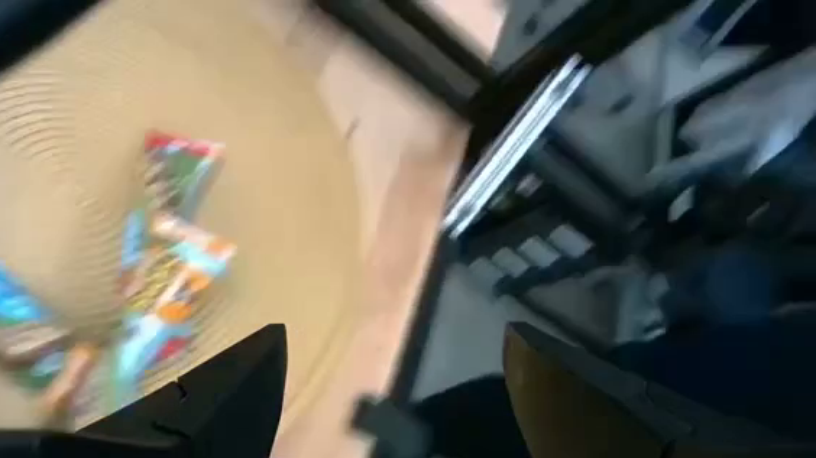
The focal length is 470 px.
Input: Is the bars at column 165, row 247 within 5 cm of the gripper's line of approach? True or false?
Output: False
